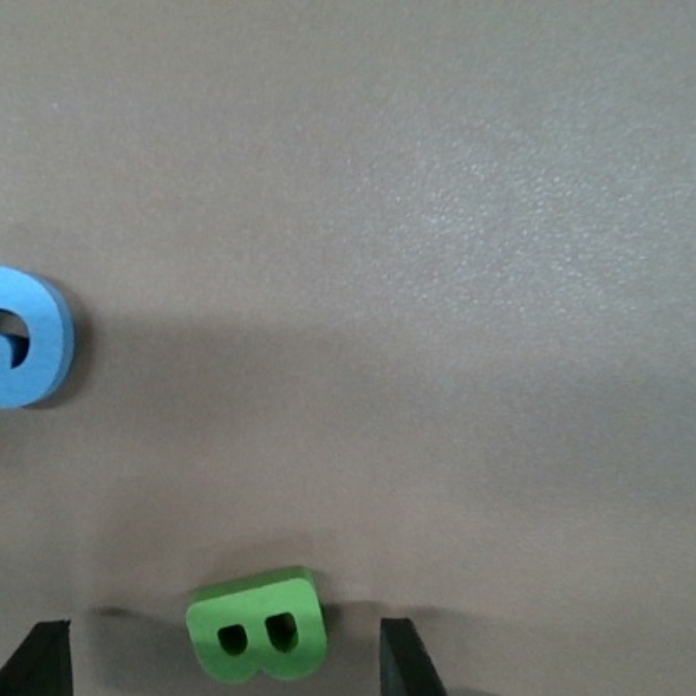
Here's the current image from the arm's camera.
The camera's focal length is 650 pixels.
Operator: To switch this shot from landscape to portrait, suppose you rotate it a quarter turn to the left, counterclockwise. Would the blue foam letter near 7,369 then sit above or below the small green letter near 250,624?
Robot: Below
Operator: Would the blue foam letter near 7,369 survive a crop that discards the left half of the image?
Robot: No
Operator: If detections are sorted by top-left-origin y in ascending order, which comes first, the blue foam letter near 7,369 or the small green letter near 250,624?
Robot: The blue foam letter
